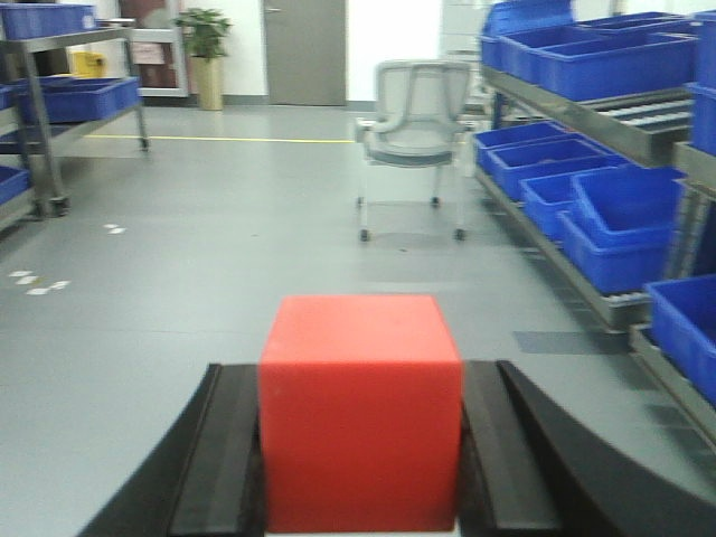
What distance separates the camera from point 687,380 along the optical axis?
137.7 centimetres

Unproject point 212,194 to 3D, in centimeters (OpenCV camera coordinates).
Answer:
(-85.1, -33.2, 325.7)

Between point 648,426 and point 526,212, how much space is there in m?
1.05

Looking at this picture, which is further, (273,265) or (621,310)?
(273,265)

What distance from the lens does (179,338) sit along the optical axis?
190.2 centimetres

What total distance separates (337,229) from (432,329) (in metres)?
2.69

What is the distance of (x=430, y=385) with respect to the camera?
0.304ft

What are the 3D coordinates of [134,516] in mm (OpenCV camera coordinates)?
(-30, 35, 75)

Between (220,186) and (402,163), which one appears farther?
(220,186)

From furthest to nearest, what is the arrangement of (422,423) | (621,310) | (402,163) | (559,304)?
(402,163), (559,304), (621,310), (422,423)

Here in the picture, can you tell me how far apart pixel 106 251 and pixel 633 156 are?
7.053 feet

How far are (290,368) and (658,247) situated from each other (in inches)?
74.30

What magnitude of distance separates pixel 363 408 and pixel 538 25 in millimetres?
3016

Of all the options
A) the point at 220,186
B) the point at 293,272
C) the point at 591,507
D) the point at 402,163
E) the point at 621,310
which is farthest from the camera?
the point at 220,186

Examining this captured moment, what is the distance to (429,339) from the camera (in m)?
0.10

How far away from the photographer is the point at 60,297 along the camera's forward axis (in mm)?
2158

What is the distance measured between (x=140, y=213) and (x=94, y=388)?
1.49 meters

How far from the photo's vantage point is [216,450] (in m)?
0.09

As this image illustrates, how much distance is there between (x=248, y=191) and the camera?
330.3cm

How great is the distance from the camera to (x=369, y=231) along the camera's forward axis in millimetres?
2771

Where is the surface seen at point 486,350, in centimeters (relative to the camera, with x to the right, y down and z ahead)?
(42.0, 32.9, 185.5)

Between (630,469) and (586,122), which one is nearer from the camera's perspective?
(630,469)

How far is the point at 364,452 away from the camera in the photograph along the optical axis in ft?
0.32
